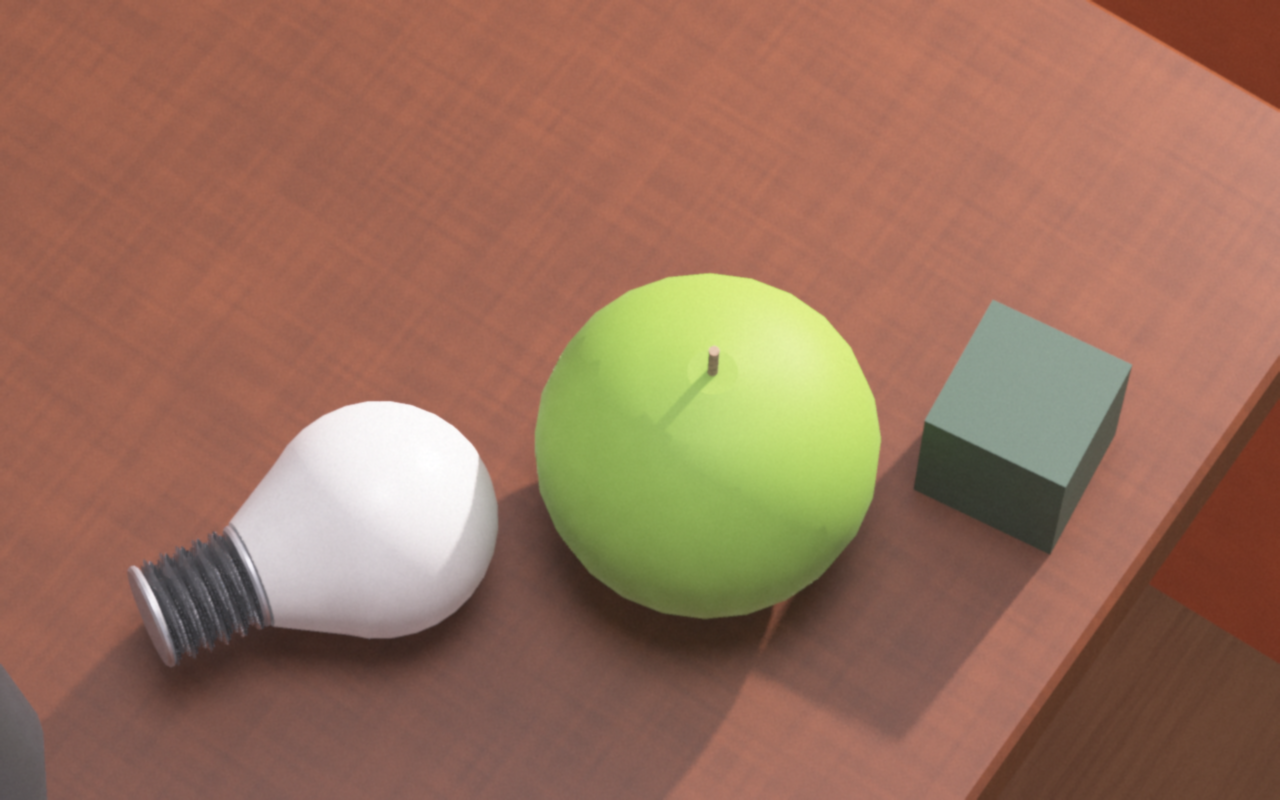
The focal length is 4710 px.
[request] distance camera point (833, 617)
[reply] ~111.6 cm
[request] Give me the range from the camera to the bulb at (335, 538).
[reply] ~106.9 cm
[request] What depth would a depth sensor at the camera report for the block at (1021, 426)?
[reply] ~109.9 cm
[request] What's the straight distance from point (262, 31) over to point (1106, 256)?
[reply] ~21.9 cm
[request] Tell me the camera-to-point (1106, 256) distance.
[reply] ~116.2 cm
